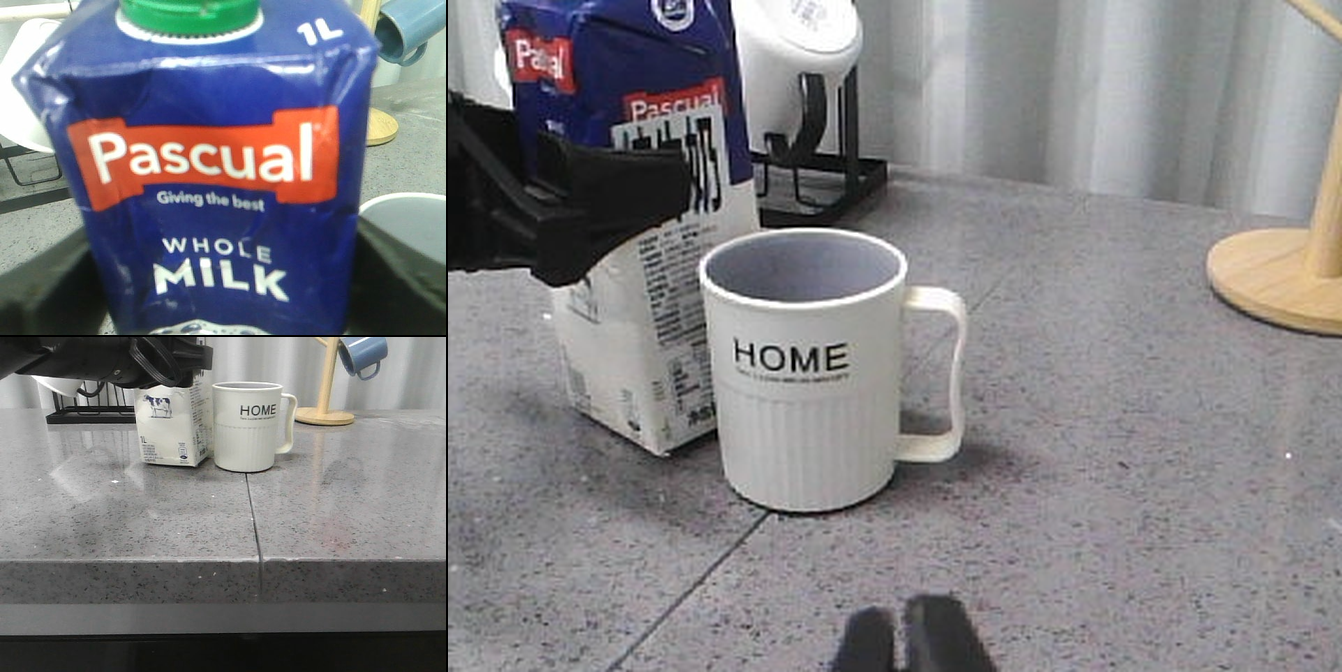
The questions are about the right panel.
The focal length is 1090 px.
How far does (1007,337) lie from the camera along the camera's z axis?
601 millimetres

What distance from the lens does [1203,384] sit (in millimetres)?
551

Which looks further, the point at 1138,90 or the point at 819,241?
the point at 1138,90

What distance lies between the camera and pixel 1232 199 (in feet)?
2.693

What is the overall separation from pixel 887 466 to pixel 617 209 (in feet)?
0.499

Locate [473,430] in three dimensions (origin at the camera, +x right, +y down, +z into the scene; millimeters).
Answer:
(-197, 44, 513)

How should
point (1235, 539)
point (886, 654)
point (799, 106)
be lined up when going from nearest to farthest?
point (886, 654) < point (1235, 539) < point (799, 106)

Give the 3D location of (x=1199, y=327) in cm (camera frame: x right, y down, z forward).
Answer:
(16.9, -0.5, 61.2)

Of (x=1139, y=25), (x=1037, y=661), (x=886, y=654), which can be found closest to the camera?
(x=886, y=654)

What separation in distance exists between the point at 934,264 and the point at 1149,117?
0.734 ft

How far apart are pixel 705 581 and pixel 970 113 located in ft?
1.705

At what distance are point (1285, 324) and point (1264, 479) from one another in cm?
15.9

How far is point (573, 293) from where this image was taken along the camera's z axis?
1.540 ft

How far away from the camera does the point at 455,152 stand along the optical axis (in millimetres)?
389

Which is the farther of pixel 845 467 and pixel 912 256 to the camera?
pixel 912 256

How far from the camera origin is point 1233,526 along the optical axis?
1.456ft

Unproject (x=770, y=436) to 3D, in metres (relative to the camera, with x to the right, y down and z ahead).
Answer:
(-0.049, 0.040, 0.433)

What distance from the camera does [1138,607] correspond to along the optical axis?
398 mm

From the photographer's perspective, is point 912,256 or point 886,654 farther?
point 912,256

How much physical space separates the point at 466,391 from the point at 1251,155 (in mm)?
556

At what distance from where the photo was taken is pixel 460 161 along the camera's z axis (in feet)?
1.283

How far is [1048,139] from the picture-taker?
862 millimetres

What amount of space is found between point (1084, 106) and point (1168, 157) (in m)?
0.074
